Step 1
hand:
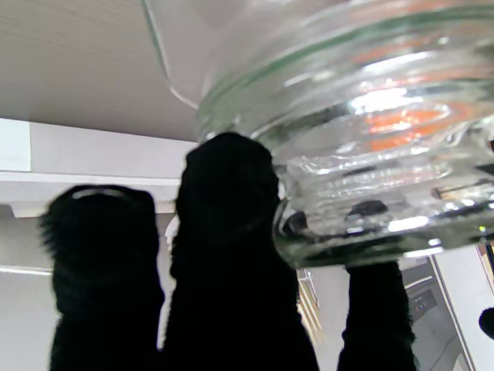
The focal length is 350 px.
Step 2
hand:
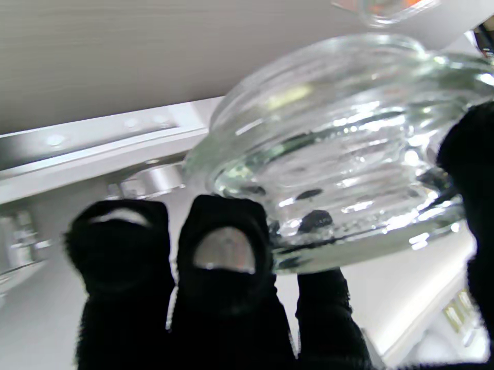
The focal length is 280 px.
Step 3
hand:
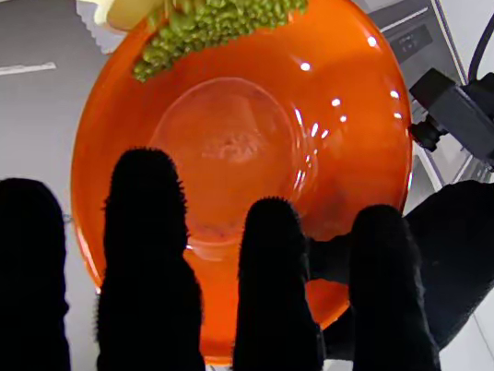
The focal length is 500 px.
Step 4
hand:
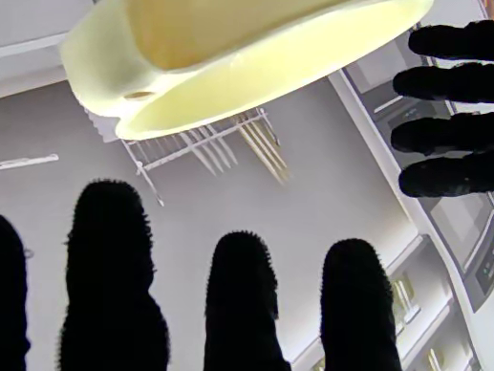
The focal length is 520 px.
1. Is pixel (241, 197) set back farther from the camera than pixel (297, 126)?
no
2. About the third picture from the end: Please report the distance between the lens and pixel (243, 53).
420 mm
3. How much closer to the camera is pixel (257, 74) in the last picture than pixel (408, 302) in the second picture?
203 mm
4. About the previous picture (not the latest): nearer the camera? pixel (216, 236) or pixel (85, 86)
pixel (216, 236)
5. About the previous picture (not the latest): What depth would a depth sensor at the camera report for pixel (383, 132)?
262 mm
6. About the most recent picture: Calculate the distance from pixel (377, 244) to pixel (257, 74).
579 mm
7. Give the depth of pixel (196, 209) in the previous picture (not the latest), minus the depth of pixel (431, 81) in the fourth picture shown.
-70 mm
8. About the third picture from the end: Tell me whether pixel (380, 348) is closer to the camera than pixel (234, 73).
yes
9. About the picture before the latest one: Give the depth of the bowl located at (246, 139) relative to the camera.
257 mm
